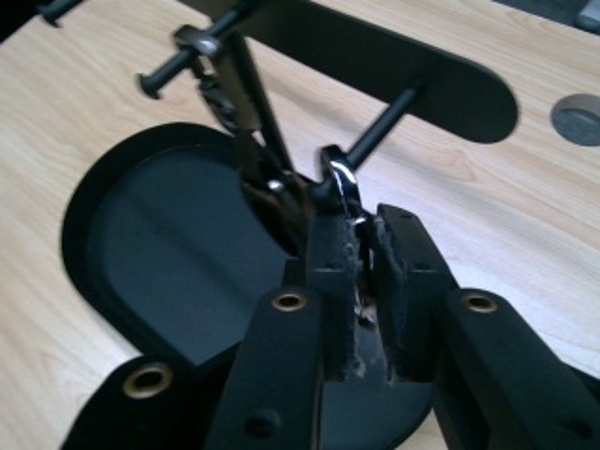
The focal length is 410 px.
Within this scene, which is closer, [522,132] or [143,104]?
[522,132]

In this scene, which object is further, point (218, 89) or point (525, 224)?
point (525, 224)

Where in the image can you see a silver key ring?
(340, 184)

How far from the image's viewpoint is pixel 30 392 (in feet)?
0.966

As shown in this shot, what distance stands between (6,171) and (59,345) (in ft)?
0.602

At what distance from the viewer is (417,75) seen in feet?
0.333

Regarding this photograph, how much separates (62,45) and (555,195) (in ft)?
1.618

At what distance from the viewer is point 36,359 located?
30.4 centimetres

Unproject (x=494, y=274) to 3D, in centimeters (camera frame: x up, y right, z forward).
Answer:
(-3.3, 12.9, 26.3)

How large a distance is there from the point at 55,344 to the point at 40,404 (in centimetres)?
4.0

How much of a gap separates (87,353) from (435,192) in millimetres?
276

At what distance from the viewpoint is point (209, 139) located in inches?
13.30

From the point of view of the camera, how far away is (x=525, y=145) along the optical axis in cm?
29.6

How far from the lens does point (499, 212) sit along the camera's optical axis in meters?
0.279

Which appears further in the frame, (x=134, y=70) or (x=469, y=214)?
(x=134, y=70)

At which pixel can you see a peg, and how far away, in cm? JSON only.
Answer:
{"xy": [381, 120], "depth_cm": 9.6}

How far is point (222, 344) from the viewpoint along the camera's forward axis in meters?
0.278

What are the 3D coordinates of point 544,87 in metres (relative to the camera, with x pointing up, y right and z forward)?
(0.111, 0.197, 0.314)

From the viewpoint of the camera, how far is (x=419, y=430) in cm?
23.5
